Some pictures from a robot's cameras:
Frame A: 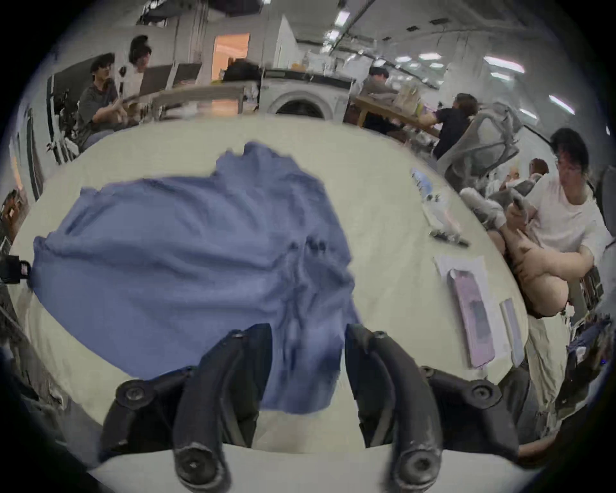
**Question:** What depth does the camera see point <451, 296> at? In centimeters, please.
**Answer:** 26.6

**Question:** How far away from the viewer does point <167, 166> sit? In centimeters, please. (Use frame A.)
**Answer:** 35.7

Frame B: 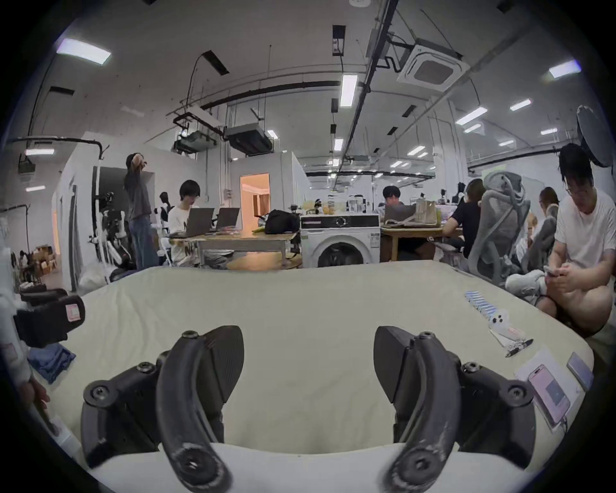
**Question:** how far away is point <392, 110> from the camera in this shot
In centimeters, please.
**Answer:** 499.8

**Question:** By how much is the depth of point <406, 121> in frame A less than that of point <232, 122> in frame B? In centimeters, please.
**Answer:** 410.8

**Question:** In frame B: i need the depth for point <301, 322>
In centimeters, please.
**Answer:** 47.6

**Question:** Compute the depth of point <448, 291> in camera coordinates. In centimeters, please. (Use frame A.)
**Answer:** 27.3

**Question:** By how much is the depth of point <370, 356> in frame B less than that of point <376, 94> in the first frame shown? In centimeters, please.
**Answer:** 77.7

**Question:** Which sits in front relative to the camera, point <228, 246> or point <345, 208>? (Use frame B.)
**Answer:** point <228, 246>

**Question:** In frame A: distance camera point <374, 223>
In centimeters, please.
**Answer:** 35.2

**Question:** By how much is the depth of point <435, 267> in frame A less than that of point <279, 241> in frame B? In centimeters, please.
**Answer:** 83.8

